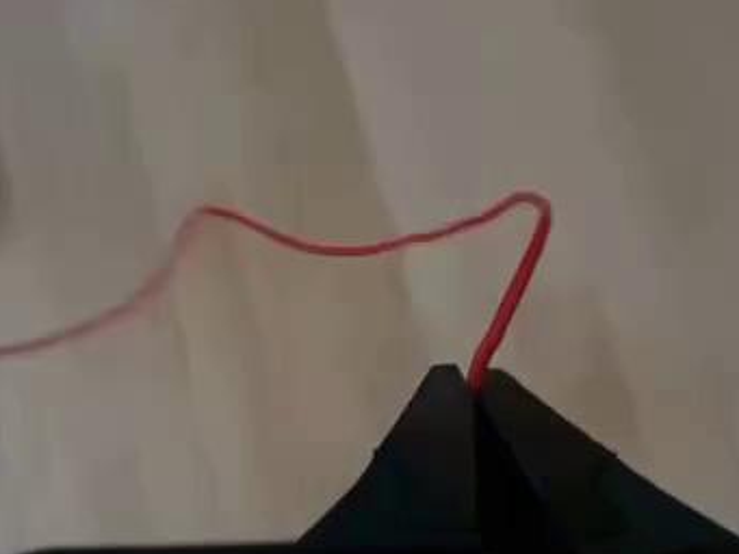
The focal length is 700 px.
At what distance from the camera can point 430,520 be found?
0.201ft

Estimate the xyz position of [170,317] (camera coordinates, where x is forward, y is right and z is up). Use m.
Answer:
(0.396, -0.110, -0.022)

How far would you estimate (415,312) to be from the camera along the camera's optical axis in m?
0.355

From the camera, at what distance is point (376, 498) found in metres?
0.066

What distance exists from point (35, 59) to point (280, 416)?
0.901ft

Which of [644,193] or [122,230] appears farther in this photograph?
[122,230]

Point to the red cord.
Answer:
[347, 252]

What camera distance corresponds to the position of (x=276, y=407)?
370 mm

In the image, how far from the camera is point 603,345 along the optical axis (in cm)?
32.5

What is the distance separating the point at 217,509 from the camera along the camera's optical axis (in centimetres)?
37.3

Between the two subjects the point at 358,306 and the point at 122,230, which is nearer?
the point at 358,306

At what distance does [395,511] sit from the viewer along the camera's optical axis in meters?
0.063

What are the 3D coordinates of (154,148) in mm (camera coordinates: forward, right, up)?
(414, -123, 74)

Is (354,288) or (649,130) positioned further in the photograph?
(354,288)

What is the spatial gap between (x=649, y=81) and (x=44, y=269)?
352mm

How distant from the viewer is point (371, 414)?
0.354m

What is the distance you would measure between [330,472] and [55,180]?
242 mm
